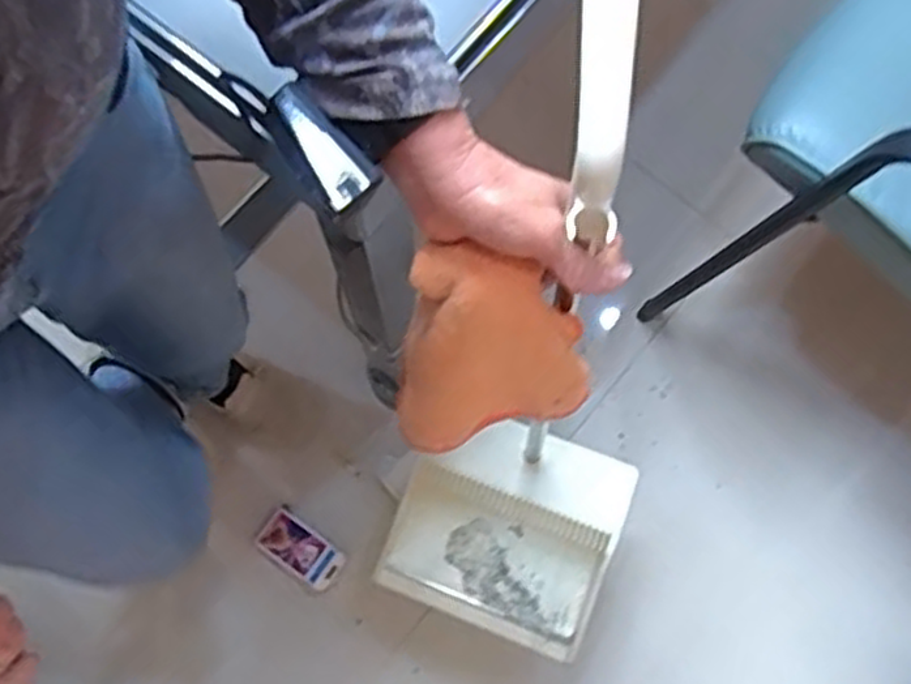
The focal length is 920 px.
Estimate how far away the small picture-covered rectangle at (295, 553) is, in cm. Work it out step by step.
Opposite edges: (265, 522), (335, 579)
Actual size ~ 12.6 cm
Size in pixels = sqrt((335 - 265)**2 + (579 - 522)**2) = 90 px
Depth = focal length * actual size / size in pixels = 920 * 12.6 / 90 = 128.8 cm
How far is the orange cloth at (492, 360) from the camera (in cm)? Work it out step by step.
Opposite edges: (444, 243), (444, 452)
Actual size ~ 13.9 cm
Size in pixels = 452 - 243 = 209 px
Depth = focal length * actual size / size in pixels = 920 * 13.9 / 209 = 61.2 cm
